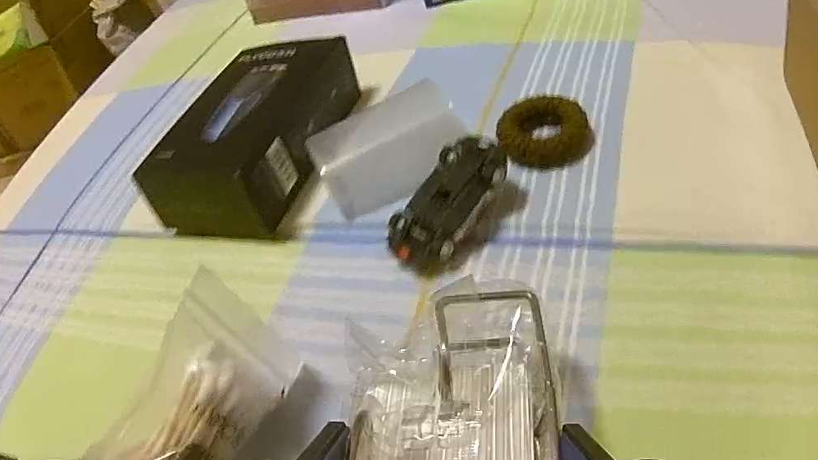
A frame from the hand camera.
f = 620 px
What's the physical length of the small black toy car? 6.9 centimeters
